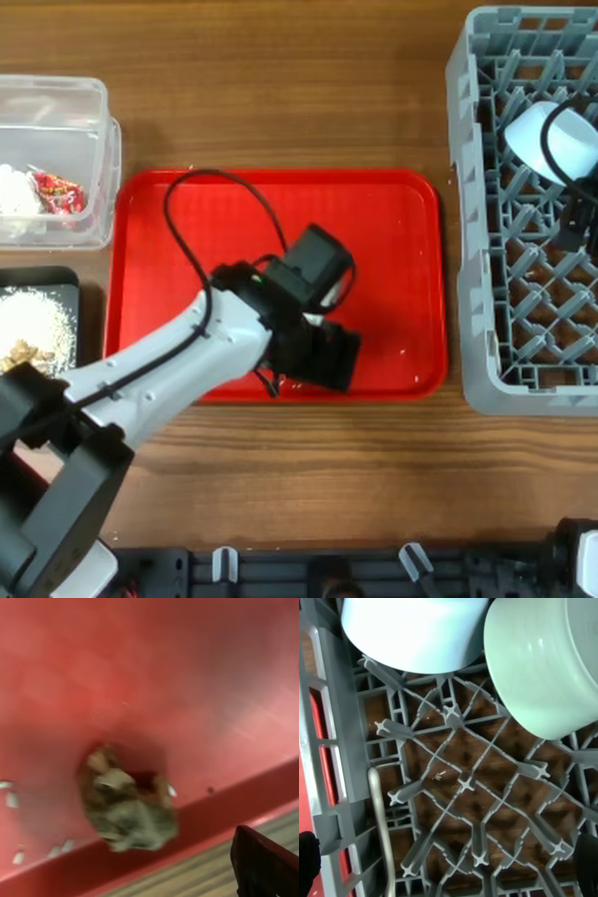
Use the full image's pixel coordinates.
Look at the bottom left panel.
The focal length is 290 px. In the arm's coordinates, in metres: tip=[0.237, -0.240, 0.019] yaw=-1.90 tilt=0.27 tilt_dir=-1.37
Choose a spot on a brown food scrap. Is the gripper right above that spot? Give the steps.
Brown food scrap: pixel (126, 803)
Spot straight below the gripper: (100, 824)
Error right in the picture ≈ 0.009 m
Error up in the picture ≈ 0.008 m
Picture right, in the arm's axes = (cos(yaw), sin(yaw)) = (cos(-1.90), sin(-1.90)) = (-0.323, -0.946)
Picture up, in the arm's axes = (-sin(yaw), cos(yaw)) = (0.946, -0.323)
Move = error right × picture right + error up × picture up = 0.009 × (-0.323, -0.946) + 0.008 × (0.946, -0.323) = (0.005, -0.011) m
Target = tip + move = (0.237, -0.240) + (0.005, -0.011) = (0.242, -0.251) m
Distance to move = √(0.005² + (-0.011)²) = 0.012 m
Lined up (within 0.02 m)? 0.012 < 0.02, so yes
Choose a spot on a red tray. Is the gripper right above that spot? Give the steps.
Red tray: pixel (3, 676)
Spot straight below the gripper: (100, 824)
Error right in the picture ≈ -0.031 m
Error up in the picture ≈ 0.051 m
Picture right, in the arm's axes = (cos(yaw), sin(yaw)) = (cos(-1.90), sin(-1.90)) = (-0.323, -0.946)
Picture up, in the arm's axes = (-sin(yaw), cos(yaw)) = (0.946, -0.323)
Move = error right × picture right + error up × picture up = -0.031 × (-0.323, -0.946) + 0.051 × (0.946, -0.323) = (0.058, 0.013) m
Target = tip + move = (0.237, -0.240) + (0.058, 0.013) = (0.295, -0.227) m
Distance to move = √(0.058² + 0.013²) = 0.059 m
Lined up (within 0.02 m)? 0.059 ≥ 0.02, so no
